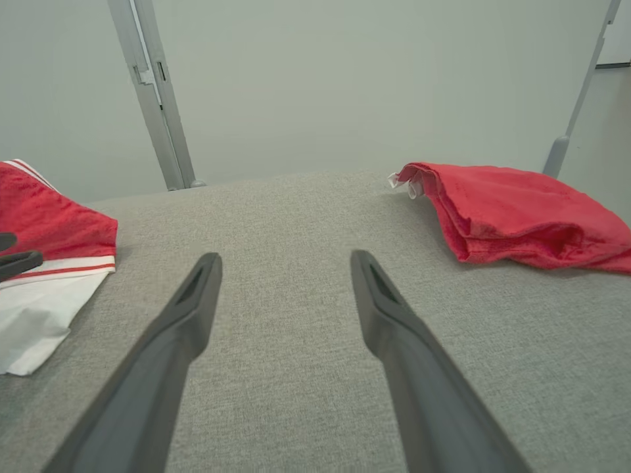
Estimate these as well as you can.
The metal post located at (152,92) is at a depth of 629 millimetres.
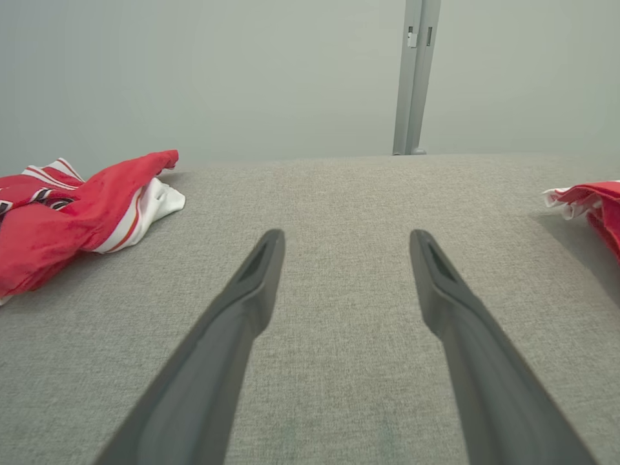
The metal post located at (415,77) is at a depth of 653 millimetres.
